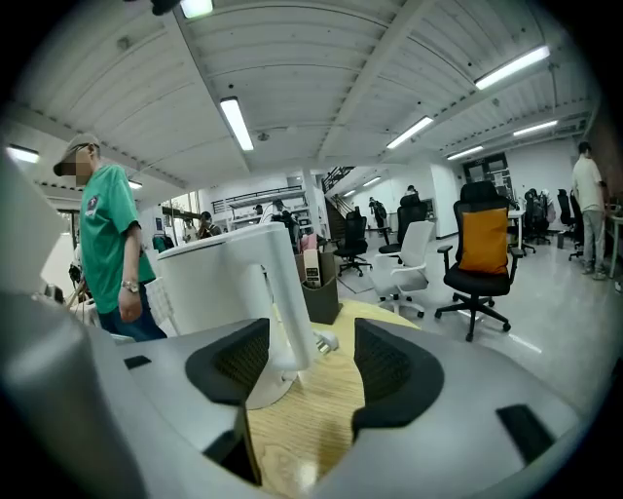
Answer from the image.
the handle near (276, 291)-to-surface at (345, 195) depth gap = 5.06 meters.
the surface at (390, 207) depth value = 4.34 meters.
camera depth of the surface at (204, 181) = 3.25 meters.
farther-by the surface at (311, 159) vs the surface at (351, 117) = 1.53 meters.
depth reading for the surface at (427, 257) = 2.50 meters.
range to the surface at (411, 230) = 1.27 meters.
